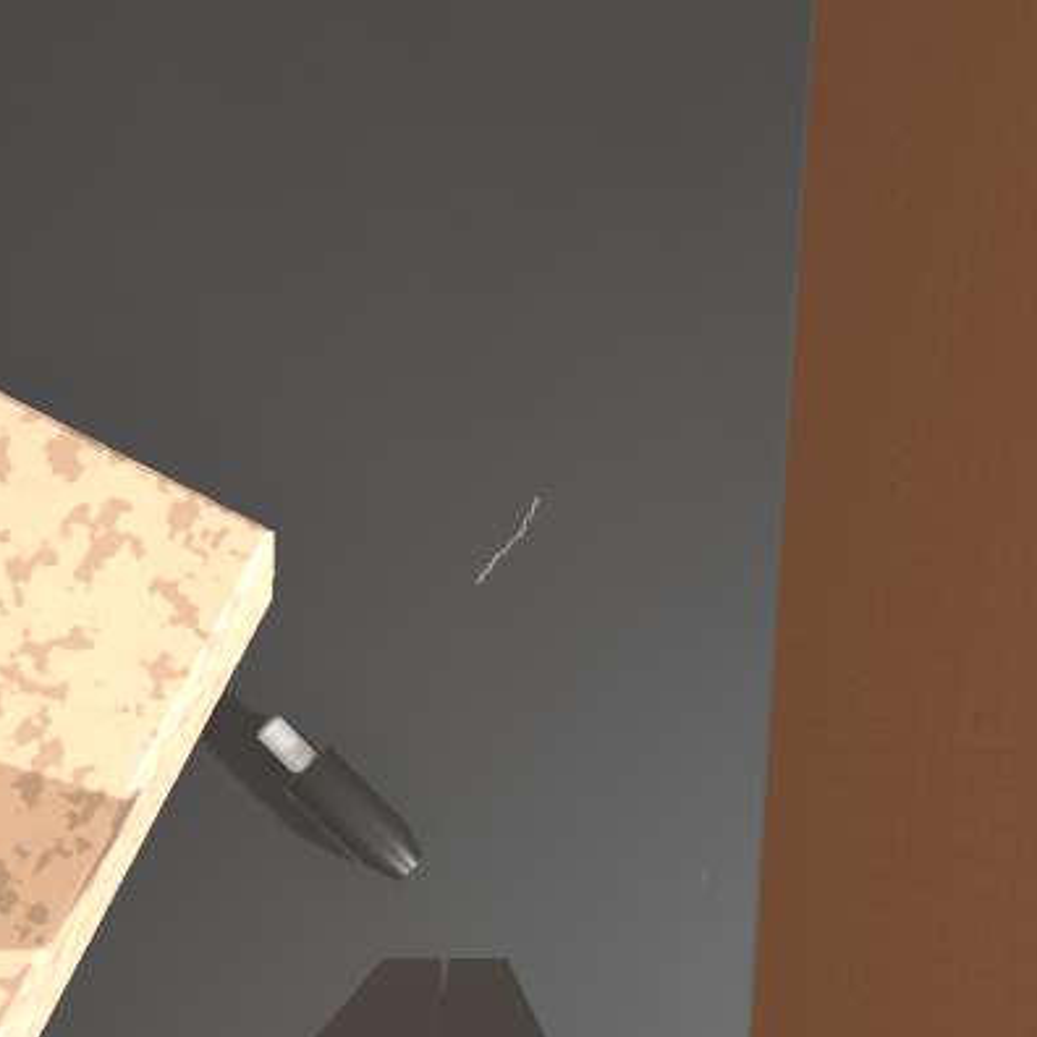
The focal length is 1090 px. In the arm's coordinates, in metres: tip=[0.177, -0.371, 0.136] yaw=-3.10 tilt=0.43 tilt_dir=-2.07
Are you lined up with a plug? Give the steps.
Plug: pixel (344, 802)
Where the gripper would land: (378, 885)
Gap right in the image ≈ -0.008 m
Gap up in the image ≈ 0.017 m
Image right, in the arm's axes = (cos(yaw), sin(yaw)) = (cos(-3.10), sin(-3.10)) = (-0.999, -0.042)
Image up, in the arm's axes = (-sin(yaw), cos(yaw)) = (0.042, -0.999)
Move = gap right * image right + gap up * image up = -0.008 * (-0.999, -0.042) + 0.017 * (0.042, -0.999) = (0.009, -0.017) m
Target = tip + move = (0.177, -0.371) + (0.009, -0.017) = (0.186, -0.388) m
Distance to move = sqrt(0.009^2 + (-0.017)^2) = 0.019 m
Lined up (within 0.02 m)? 0.019 < 0.02, so yes
